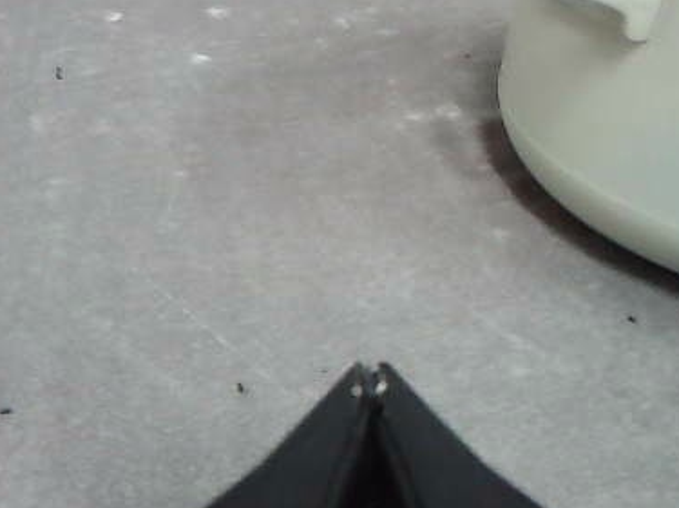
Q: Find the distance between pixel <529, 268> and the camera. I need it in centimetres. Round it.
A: 33 cm
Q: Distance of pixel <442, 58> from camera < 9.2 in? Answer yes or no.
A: no
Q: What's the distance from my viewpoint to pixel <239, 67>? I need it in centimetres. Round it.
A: 47 cm
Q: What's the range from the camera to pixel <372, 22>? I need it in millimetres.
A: 528 mm
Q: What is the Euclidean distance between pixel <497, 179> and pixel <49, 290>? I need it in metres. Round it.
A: 0.20 m
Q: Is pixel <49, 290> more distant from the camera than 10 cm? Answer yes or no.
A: yes
